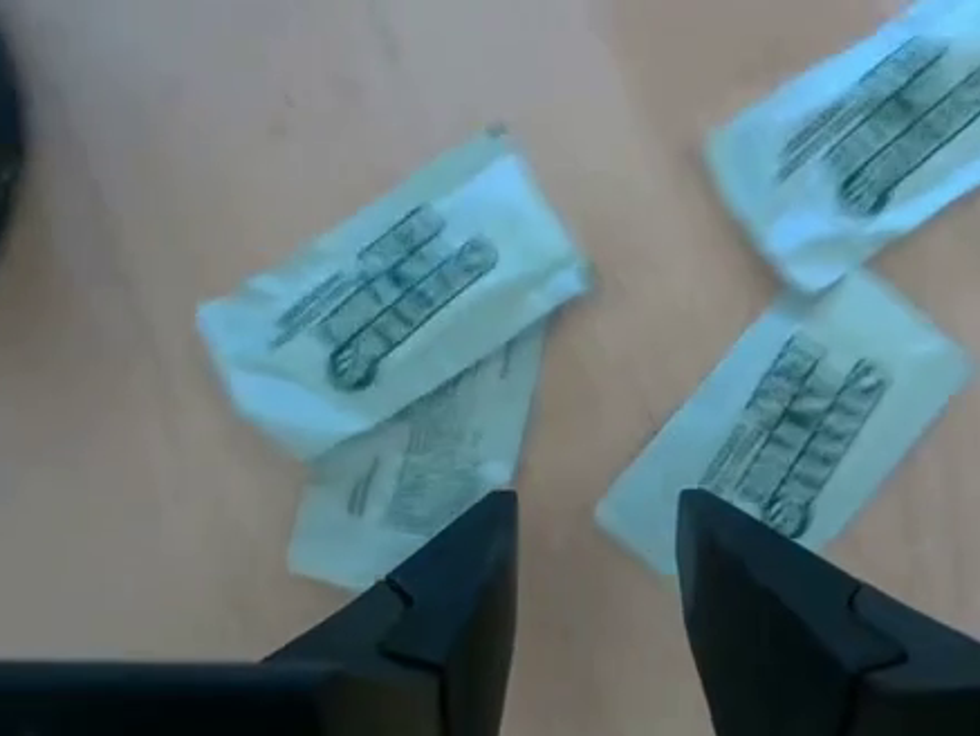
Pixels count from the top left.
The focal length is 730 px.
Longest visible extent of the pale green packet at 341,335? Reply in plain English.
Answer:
Taking its longest dimension, the pale green packet at 341,335 measures about 2.6 in.
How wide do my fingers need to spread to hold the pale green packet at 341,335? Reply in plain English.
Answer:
The pale green packet at 341,335 measures 1.3 in across.
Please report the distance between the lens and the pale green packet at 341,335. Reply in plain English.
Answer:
The distance from the camera to the pale green packet at 341,335 is 5.1 in.
